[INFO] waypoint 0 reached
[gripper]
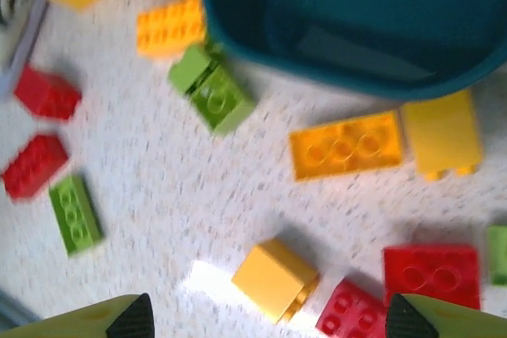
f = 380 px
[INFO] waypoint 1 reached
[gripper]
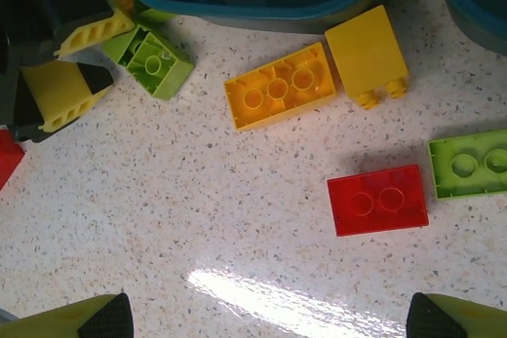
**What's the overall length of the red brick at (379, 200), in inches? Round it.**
2

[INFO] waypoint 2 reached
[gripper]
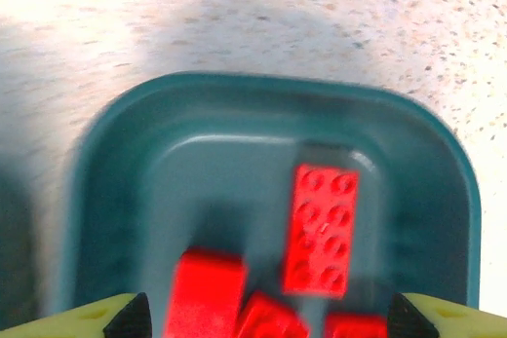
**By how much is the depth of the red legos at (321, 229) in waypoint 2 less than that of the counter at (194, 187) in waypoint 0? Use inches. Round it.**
4

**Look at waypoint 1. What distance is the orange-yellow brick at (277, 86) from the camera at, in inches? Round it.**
9

